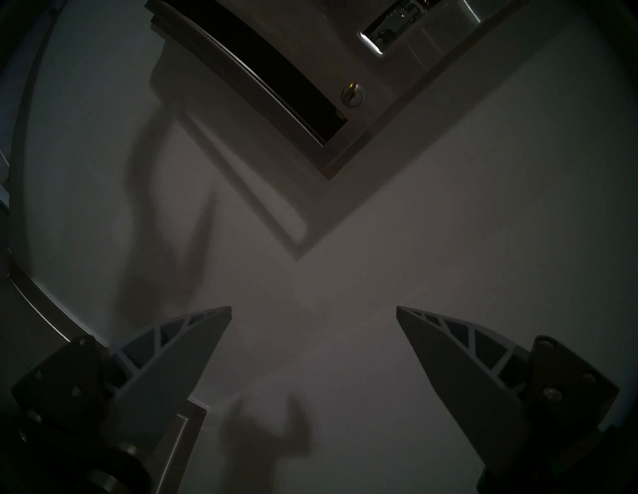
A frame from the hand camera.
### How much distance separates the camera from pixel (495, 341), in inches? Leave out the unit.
2.6

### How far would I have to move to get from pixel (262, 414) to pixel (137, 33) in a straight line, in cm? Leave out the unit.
84.9

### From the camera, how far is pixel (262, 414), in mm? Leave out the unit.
612

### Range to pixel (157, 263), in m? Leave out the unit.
0.450

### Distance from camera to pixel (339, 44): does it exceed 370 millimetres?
Nope.

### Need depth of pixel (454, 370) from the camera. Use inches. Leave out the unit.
2.8

